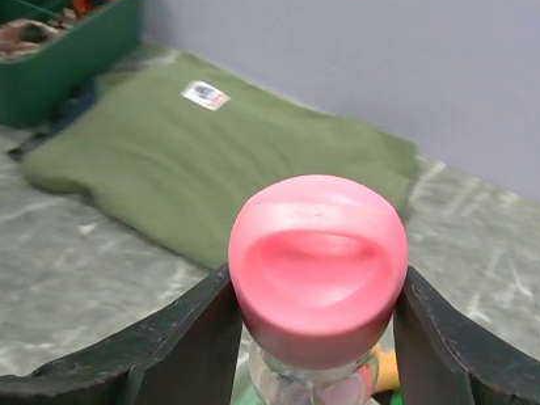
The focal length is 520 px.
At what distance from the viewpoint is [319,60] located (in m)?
0.597

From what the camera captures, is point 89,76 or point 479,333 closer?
point 479,333

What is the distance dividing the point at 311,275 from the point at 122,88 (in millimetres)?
511

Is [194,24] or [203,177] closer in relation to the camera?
[203,177]

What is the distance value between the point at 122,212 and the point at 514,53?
405mm

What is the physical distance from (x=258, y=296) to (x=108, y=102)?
493mm

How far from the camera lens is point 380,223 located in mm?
117

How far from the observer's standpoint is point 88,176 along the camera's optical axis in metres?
0.484

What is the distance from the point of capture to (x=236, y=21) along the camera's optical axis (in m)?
0.615

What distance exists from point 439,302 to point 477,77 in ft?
1.577

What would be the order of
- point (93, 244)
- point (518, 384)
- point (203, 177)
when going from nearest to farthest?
point (518, 384) → point (93, 244) → point (203, 177)

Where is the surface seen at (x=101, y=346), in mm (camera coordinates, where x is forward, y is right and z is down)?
(92, -29, 25)

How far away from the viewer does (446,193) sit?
571 millimetres

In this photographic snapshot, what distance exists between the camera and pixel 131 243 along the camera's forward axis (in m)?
0.467

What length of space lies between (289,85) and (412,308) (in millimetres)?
553

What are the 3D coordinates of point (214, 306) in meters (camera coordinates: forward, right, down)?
(0.115, -0.012, 0.023)

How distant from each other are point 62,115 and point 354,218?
1.612ft

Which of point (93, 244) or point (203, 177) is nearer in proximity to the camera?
point (93, 244)

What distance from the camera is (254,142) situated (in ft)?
1.820

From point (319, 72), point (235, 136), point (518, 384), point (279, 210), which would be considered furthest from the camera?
point (319, 72)

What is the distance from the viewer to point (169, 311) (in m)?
0.109

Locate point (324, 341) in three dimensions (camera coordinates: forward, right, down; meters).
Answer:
(0.115, 0.012, 0.031)

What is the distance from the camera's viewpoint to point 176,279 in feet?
1.471
